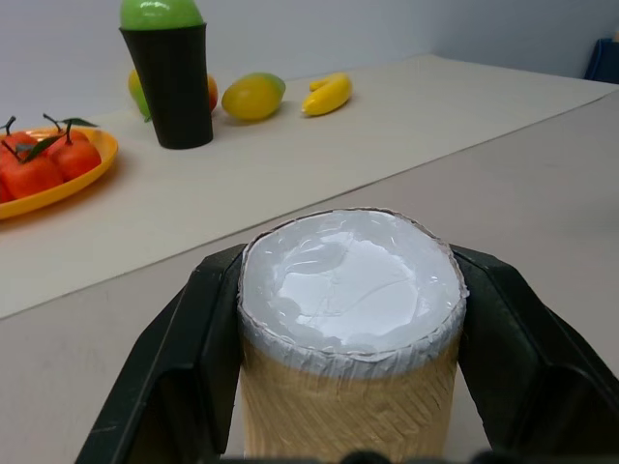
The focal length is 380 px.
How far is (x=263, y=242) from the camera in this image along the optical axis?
0.307 ft

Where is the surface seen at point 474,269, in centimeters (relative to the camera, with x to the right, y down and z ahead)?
(3.6, 0.7, 8.0)

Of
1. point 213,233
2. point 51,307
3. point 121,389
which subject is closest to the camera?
point 121,389

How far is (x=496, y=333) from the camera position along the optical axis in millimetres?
69

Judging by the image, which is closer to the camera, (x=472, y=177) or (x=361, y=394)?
(x=361, y=394)

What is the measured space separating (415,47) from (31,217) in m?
0.784

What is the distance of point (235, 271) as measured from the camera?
0.283ft

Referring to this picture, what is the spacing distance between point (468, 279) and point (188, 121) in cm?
37.2

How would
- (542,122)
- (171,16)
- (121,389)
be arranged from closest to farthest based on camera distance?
(121,389)
(171,16)
(542,122)

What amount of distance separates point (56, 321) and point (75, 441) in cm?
7.9

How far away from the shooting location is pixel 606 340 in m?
0.171

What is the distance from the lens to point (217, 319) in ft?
0.225

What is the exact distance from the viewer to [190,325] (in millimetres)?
66

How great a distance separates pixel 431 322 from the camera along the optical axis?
0.073 m

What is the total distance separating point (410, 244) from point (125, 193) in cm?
29.9

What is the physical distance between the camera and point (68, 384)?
16.8 cm

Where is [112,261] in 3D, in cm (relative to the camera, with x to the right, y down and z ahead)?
(-12.4, 1.7, 24.6)

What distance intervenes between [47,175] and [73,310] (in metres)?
0.151

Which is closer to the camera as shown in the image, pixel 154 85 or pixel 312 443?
pixel 312 443

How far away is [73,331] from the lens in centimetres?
19.6

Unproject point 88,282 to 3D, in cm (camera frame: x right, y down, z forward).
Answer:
(-13.0, 2.9, 22.8)

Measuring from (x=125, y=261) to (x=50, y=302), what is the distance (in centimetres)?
4.6

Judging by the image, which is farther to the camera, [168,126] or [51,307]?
[168,126]
